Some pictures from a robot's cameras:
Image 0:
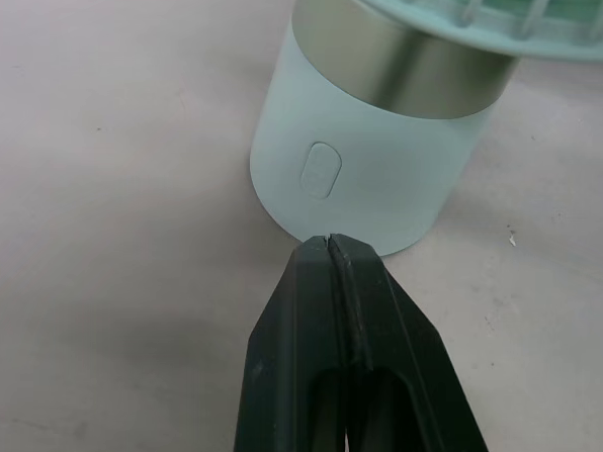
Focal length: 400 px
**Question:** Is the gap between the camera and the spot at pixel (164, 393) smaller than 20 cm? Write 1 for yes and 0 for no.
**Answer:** 1

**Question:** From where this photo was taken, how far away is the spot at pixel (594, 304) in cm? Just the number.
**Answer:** 14.4

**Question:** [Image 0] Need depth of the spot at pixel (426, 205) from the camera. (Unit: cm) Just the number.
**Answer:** 13.0

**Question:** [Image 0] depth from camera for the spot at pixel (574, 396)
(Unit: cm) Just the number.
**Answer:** 12.4

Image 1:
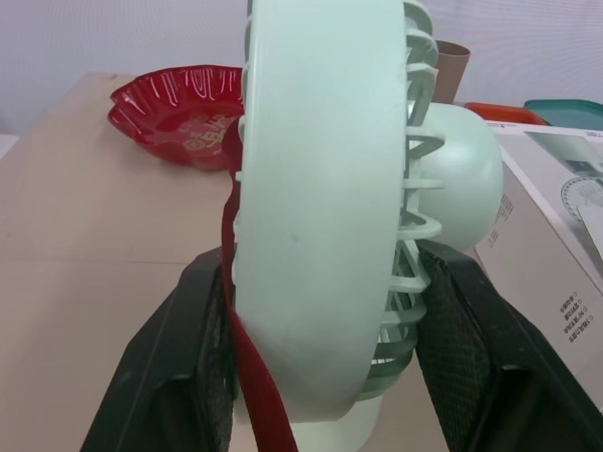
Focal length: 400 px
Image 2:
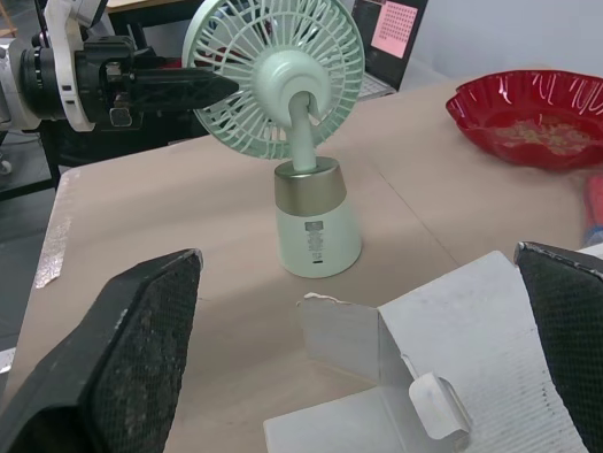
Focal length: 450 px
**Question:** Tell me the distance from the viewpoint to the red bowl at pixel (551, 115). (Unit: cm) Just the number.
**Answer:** 58.9

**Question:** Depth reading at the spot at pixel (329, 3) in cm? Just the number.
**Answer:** 32.4

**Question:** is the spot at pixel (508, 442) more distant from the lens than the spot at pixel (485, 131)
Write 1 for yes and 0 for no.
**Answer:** 0

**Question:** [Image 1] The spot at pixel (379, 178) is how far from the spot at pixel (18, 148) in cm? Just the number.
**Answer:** 46.3

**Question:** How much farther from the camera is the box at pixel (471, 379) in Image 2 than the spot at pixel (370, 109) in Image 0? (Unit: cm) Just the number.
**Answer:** 10.9

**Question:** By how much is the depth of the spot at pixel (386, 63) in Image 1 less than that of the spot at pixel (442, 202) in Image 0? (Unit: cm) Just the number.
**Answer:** 7.5

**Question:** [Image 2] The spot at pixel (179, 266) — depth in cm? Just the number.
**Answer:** 8.9

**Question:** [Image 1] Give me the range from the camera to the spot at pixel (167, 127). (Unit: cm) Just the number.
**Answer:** 47.9

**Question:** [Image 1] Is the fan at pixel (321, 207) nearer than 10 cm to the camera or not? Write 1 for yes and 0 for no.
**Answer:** 1

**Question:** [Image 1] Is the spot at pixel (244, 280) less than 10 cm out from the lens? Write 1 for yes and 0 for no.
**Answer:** 1

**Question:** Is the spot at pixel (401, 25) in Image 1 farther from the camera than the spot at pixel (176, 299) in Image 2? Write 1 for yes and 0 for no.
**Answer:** 0

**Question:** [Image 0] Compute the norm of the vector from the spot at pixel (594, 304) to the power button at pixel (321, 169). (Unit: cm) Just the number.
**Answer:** 11.6

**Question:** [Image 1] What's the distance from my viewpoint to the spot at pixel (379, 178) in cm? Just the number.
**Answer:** 6.3

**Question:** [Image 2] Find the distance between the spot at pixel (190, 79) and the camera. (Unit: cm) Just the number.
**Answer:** 31.5

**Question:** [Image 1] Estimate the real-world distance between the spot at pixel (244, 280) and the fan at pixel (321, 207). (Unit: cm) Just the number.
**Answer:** 1.7

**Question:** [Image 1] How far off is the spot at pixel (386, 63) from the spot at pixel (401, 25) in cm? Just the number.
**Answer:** 0.8

